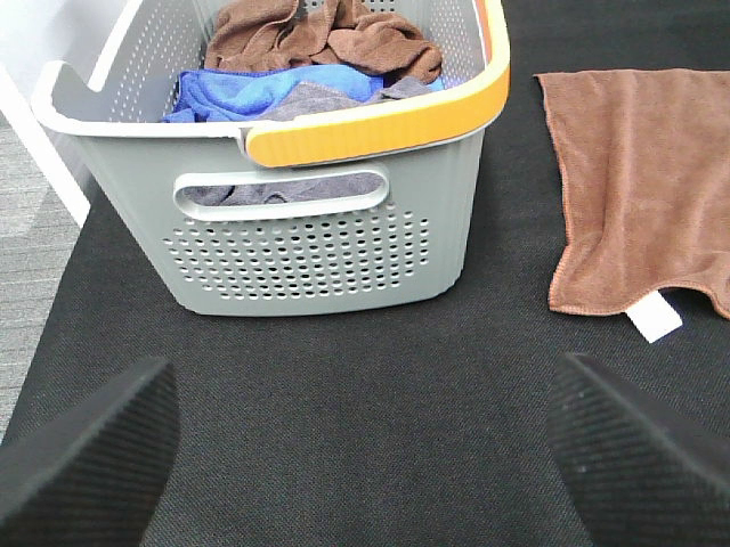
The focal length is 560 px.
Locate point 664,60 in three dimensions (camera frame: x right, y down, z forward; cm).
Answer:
(32.4, -20.2, 61.0)

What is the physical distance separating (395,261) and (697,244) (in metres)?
0.244

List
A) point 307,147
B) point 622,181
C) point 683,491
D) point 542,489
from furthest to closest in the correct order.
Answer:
point 622,181, point 542,489, point 307,147, point 683,491

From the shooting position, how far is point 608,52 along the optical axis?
24.72 inches

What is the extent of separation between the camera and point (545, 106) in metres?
0.571

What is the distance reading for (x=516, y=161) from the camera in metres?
0.527

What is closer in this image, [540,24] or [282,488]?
[282,488]

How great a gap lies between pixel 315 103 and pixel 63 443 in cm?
38.8

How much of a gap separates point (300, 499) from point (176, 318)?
173 mm

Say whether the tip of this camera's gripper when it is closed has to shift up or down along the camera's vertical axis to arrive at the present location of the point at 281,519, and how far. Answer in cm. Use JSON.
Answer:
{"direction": "down", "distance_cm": 12.9}

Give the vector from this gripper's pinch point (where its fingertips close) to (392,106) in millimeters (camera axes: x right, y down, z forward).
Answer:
(15, -101, 155)

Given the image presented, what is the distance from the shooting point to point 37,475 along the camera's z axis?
7.4 centimetres

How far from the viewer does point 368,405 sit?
1.248ft

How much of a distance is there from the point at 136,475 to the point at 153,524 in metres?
0.284

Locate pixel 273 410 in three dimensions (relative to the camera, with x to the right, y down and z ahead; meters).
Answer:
(-0.061, 0.110, 0.383)

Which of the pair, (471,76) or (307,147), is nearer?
(307,147)

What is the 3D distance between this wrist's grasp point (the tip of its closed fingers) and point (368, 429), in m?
0.263

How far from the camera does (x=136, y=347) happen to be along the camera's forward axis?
1.389 feet

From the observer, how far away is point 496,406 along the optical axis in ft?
1.224

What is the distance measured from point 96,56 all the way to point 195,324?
385 millimetres

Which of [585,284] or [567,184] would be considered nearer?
[585,284]

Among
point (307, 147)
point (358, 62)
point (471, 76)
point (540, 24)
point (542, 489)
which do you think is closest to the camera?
point (307, 147)

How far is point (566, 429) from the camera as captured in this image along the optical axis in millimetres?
113

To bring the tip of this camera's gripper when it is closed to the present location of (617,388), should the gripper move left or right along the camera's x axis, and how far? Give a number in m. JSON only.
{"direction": "right", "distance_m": 0.045}

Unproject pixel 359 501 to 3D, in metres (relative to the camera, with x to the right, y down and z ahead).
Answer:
(-0.002, 0.152, 0.340)

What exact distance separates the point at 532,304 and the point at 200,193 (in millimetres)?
251

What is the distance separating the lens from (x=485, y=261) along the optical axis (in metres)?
0.452
